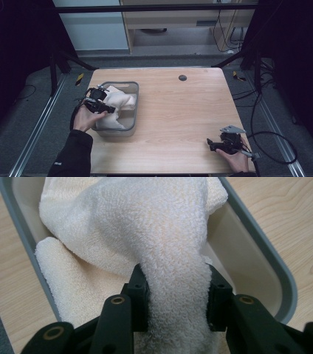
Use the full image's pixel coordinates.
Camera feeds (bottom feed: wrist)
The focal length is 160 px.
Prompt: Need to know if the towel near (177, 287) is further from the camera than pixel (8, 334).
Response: No

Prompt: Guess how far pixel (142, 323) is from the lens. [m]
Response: 0.079 meters

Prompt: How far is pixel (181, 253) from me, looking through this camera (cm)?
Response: 8.6 centimeters

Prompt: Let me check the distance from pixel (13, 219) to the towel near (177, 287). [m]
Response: 0.158 meters

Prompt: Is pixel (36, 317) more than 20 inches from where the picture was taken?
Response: No

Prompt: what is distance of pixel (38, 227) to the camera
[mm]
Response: 164 millimeters

